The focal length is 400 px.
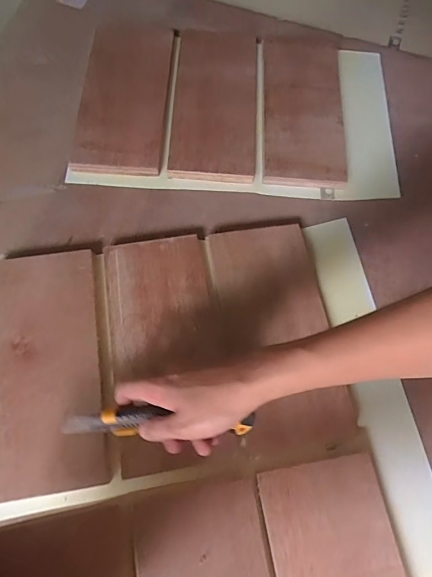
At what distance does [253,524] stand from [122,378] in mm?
193

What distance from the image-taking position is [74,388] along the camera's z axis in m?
0.422

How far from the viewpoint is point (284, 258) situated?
0.502 metres

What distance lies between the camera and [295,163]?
0.549 m

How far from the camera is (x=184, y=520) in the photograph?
36.4 centimetres

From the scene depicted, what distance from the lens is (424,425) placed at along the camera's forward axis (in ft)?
1.478

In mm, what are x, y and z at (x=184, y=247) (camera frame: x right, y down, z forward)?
(-39, -50, 494)

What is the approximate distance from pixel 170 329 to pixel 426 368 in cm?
26.2

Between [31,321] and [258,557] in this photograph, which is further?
[31,321]

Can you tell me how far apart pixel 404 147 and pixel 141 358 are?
488 mm

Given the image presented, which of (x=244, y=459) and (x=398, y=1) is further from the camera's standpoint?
(x=398, y=1)

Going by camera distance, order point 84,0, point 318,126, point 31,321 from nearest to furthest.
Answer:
1. point 31,321
2. point 318,126
3. point 84,0

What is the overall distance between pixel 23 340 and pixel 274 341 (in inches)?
10.92

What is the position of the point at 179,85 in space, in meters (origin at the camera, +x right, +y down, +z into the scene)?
(-0.053, -0.295, 0.581)

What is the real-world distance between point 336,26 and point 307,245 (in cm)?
55.8

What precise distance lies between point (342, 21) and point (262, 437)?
795 millimetres

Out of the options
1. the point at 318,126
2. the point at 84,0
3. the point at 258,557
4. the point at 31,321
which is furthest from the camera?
the point at 84,0

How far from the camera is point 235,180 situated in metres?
0.547

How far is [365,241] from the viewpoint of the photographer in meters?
0.534

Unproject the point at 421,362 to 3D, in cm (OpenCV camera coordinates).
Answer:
(14.3, 5.1, 27.8)

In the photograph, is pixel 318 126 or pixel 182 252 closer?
pixel 182 252

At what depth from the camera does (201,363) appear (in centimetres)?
43.3

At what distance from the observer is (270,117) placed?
22.73 inches
